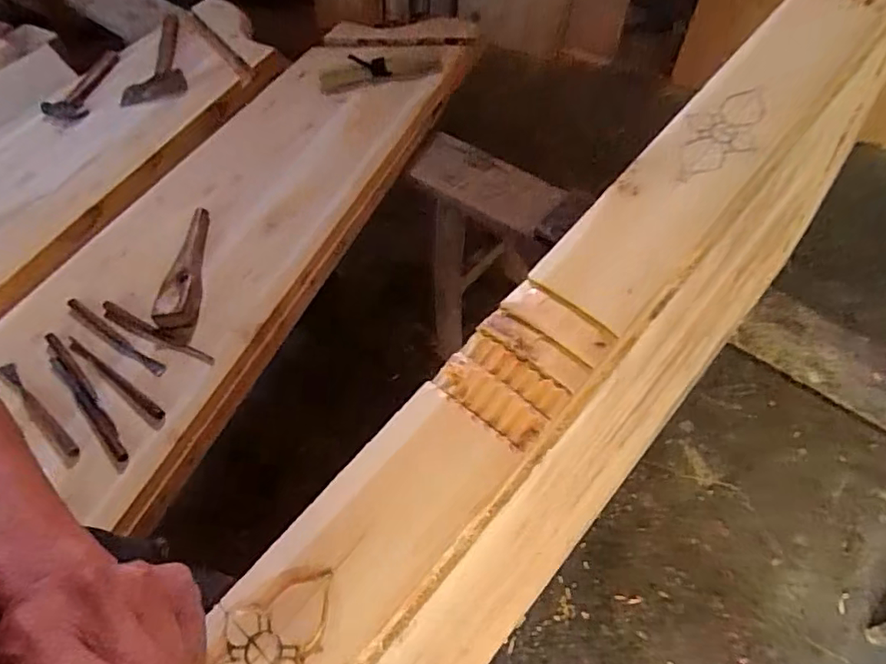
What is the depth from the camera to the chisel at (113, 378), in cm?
93.9
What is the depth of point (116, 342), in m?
0.971
